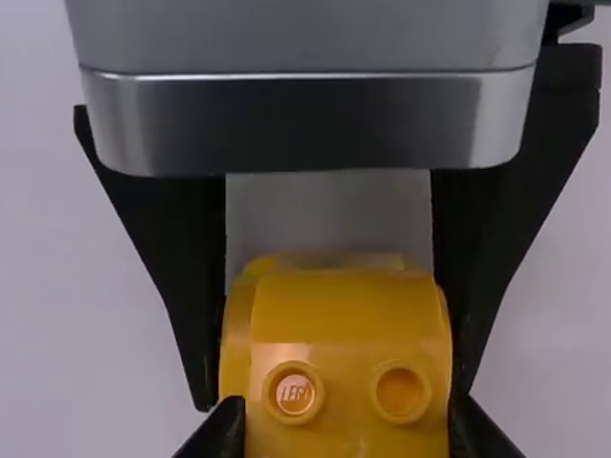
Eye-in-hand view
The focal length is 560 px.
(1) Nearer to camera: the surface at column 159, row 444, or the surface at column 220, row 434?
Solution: surface at column 220, row 434
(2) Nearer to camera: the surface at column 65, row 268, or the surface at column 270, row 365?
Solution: surface at column 270, row 365
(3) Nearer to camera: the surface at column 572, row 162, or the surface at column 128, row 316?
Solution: surface at column 572, row 162
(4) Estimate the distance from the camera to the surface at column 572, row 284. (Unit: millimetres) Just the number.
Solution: 170
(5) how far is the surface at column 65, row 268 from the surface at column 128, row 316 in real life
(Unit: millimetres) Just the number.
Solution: 26
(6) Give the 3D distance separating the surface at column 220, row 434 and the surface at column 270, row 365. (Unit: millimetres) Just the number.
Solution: 13
